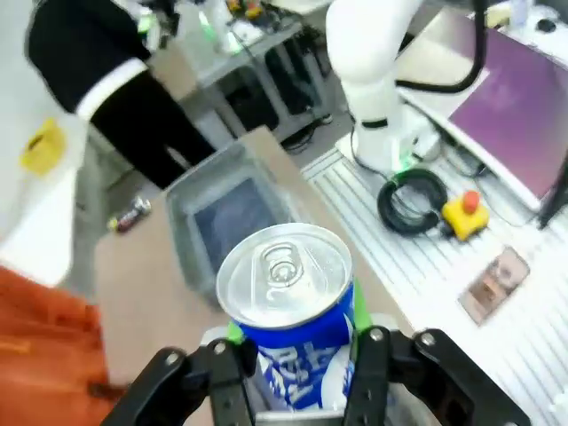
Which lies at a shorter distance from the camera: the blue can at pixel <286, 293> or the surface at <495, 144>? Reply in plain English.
The blue can at pixel <286, 293> and the surface at <495, 144> differ in depth, and the closer of them is the blue can at pixel <286, 293>.
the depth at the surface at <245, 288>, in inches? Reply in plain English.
The range from the camera to the surface at <245, 288> is 4.6 inches.
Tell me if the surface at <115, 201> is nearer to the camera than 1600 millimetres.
No
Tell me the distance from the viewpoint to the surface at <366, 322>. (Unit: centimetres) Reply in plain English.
The distance from the camera to the surface at <366, 322> is 11.6 centimetres.
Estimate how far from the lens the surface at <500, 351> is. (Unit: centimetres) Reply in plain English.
The surface at <500, 351> lies at roughly 46.9 centimetres from the camera.
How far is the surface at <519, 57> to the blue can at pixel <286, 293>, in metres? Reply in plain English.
The real-world distance between the surface at <519, 57> and the blue can at pixel <286, 293> is approximately 0.891 metres.
